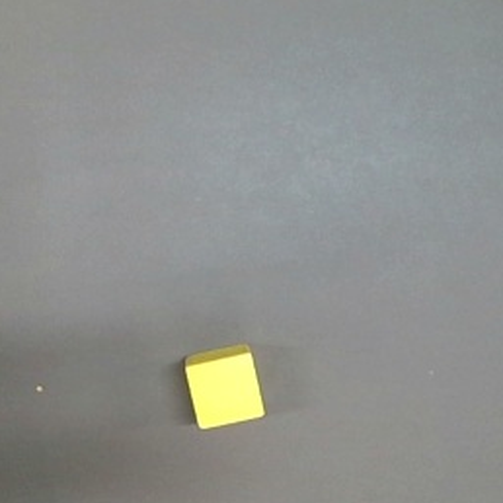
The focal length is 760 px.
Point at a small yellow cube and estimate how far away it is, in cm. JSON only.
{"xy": [223, 381], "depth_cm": 55.1}
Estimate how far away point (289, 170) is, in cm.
57.4
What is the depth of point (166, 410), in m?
0.605
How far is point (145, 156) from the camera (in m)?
0.577
